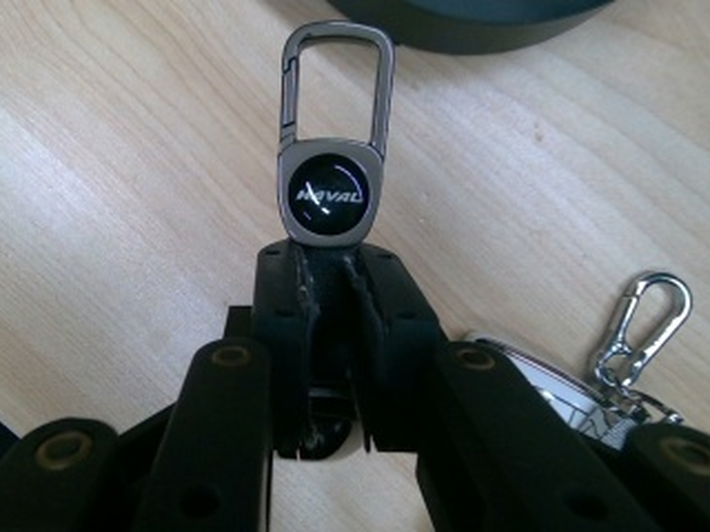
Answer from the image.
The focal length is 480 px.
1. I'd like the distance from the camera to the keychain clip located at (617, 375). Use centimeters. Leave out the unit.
17.6
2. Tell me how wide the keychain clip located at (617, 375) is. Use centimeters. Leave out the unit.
2.1
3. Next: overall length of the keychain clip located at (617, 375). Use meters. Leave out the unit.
0.046
